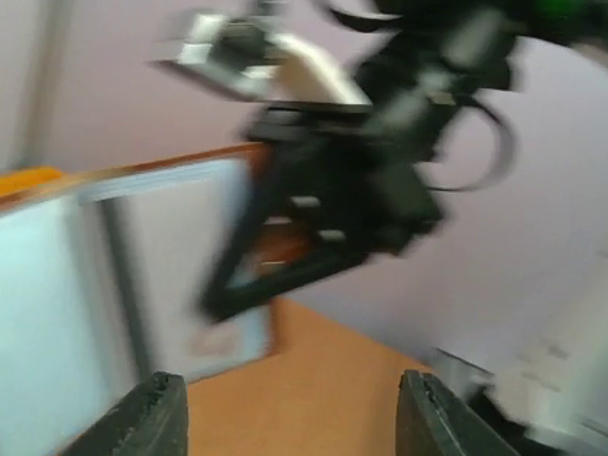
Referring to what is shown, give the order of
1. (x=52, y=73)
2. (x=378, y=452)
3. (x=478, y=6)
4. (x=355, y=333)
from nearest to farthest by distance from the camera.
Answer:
(x=478, y=6), (x=378, y=452), (x=355, y=333), (x=52, y=73)

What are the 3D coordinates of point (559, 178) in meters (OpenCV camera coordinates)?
(0.321, -0.062, 0.715)

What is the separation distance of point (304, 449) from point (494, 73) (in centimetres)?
43.8

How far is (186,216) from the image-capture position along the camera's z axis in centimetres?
23.2

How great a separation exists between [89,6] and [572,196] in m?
0.73

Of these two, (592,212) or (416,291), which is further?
(416,291)

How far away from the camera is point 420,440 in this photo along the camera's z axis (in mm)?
83

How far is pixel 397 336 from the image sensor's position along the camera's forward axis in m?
0.84

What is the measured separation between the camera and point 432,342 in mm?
836

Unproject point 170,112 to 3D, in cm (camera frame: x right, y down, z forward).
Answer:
(-20.0, -17.4, 83.6)

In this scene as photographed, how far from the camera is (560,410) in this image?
45.6 cm

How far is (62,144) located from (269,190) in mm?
784

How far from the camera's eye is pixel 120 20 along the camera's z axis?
817 mm

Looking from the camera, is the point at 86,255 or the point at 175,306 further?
the point at 175,306

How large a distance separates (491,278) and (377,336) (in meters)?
0.18

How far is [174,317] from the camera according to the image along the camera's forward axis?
24.1 centimetres

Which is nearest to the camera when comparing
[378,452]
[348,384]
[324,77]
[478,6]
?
[324,77]

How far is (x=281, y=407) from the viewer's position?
61.8cm

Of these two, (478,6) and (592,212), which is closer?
(478,6)

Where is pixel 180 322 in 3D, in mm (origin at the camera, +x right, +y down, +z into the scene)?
(-53, 40, 242)

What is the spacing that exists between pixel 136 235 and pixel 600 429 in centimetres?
77.7

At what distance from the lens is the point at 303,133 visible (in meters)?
0.24

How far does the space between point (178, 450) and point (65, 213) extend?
0.463 feet
